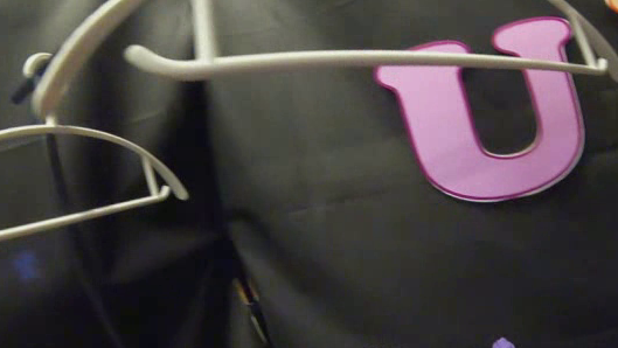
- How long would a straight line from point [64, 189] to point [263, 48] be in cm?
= 44.3
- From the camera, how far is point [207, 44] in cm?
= 12.5
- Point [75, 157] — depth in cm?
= 43.2
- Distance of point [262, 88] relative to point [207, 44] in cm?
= 50.4
